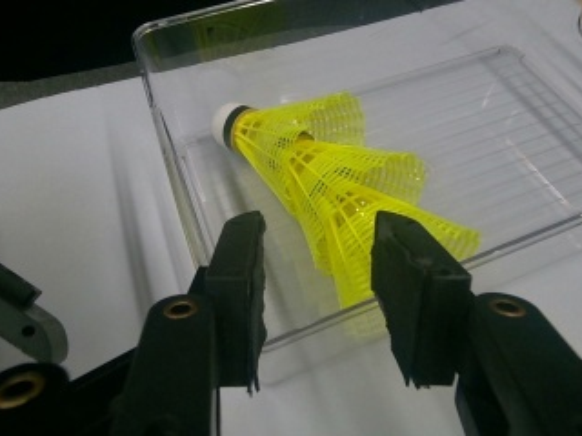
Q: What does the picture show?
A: A black gripper is positioned over a clear plastic tray holding nested yellow shuttlecocks on a white surface.
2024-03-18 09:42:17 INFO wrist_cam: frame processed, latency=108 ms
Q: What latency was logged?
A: 108 ms
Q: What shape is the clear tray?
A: Rectangular
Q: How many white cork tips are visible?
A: There is one white tip visible.
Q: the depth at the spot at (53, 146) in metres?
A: ~0.242 metres
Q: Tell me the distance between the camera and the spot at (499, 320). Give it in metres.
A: ~0.066 metres
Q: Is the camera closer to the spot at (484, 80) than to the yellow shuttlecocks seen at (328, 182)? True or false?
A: False
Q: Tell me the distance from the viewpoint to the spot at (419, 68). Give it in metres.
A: ~0.282 metres
